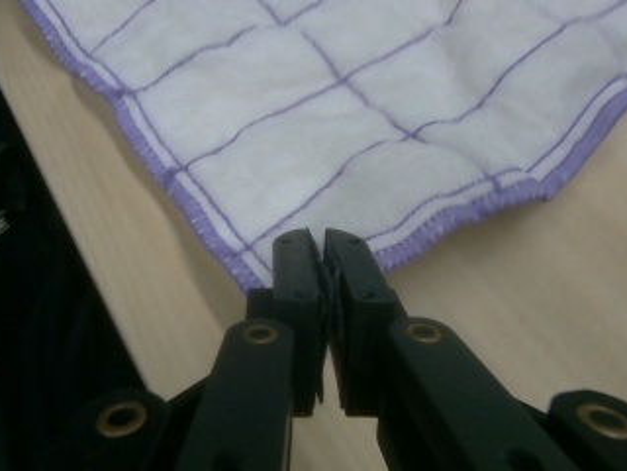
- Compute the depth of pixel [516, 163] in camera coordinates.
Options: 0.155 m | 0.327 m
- 0.155 m
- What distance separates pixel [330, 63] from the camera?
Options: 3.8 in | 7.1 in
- 7.1 in
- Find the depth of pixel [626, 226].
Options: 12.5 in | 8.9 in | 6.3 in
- 6.3 in
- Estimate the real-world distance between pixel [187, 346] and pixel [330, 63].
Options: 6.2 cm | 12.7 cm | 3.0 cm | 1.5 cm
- 12.7 cm
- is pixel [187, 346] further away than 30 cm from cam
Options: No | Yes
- No
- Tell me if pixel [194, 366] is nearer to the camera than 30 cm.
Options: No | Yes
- Yes
